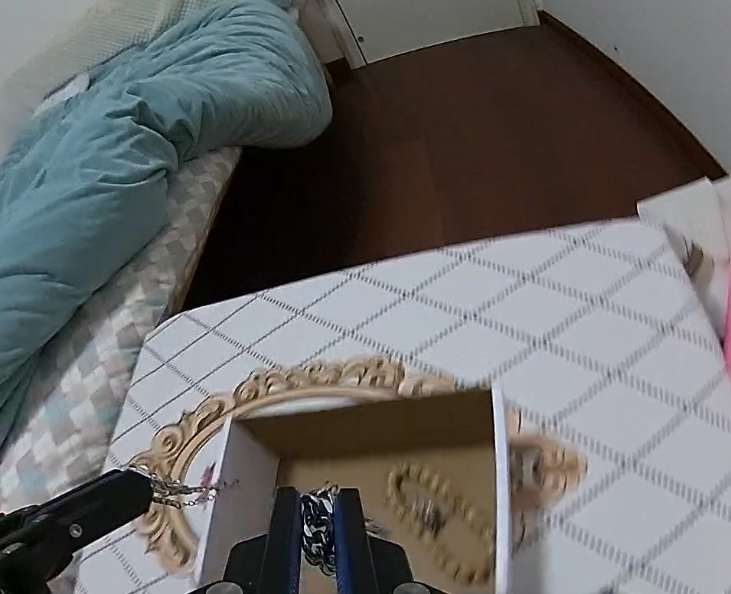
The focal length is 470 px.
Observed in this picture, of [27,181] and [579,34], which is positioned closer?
[27,181]

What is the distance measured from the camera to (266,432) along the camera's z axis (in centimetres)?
30.9

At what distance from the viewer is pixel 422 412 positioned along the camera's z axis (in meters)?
0.276

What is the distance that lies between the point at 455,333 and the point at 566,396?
10.4cm

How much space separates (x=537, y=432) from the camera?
0.293 meters

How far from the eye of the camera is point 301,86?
3.796 ft

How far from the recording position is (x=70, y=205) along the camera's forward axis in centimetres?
50.8

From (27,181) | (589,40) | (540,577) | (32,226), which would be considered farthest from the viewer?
(589,40)

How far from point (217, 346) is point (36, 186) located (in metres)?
0.454

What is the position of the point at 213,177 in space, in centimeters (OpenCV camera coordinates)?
(-26.8, -22.3, 81.0)

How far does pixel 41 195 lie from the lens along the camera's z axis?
1.744ft

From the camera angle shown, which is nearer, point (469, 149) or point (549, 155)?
point (549, 155)

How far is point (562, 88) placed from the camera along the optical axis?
4.613 feet

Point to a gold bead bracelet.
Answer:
[442, 512]

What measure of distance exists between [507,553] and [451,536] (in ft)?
0.267

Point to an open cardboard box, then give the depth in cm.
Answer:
[243,466], 29.7 cm

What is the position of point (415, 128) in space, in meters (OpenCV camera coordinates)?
(0.170, -0.556, 1.487)

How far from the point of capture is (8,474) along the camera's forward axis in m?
0.383

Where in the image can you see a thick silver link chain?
[318,531]

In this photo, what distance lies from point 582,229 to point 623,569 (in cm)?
28.5
